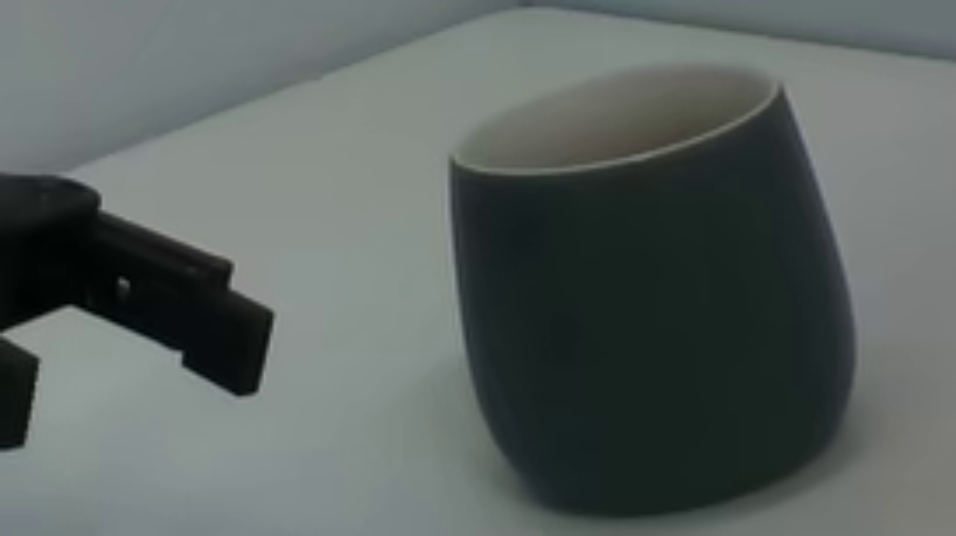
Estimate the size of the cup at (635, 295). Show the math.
Physical size ≈ 9.1 cm
Edges: (463, 330), (837, 255)
Size in the image = √((837 − 463)² + (330 − 255)²) = 381 px
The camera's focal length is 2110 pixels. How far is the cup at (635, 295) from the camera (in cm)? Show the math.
Distance = focal length × physical size / size in the image = 2110 × 9.1 / 381 = 50.4 cm
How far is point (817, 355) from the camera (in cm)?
49.5
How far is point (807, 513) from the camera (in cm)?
48.1
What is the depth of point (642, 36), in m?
0.90
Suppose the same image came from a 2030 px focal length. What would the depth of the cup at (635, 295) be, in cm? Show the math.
Distance = focal length × physical size / size in the image = 2030 × 9.1 / 381 = 48.5 cm
